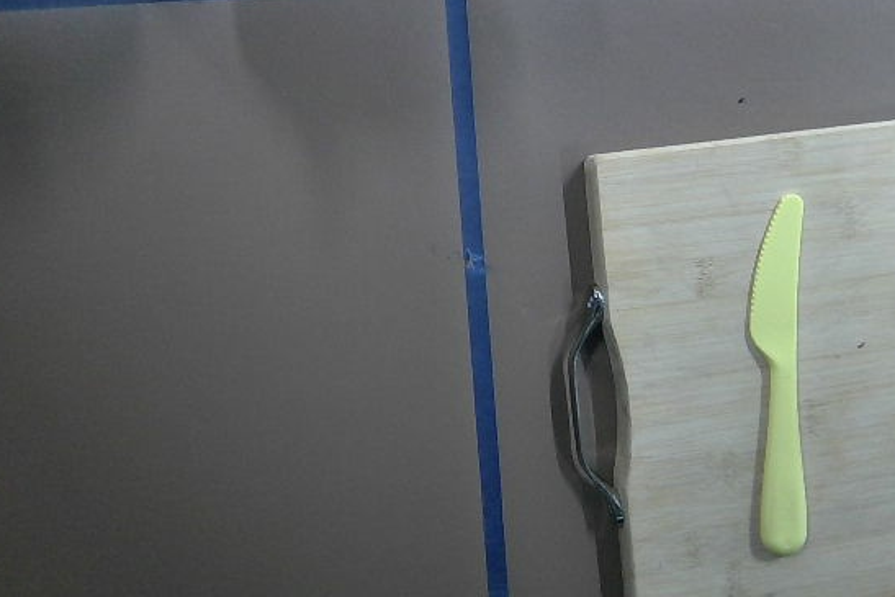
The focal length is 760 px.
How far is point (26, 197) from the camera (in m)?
0.336
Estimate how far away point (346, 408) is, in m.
0.357
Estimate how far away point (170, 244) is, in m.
0.344
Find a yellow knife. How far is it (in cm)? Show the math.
Location: (774, 285)
Endpoints: (775, 207), (779, 553)
Size in pixels = sqrt((779 - 775)**2 + (553 - 207)**2) = 346 px
True size ~ 16.8 cm
Distance = focal length * true size / size in pixels = 760 * 16.8 / 346 = 36.9 cm
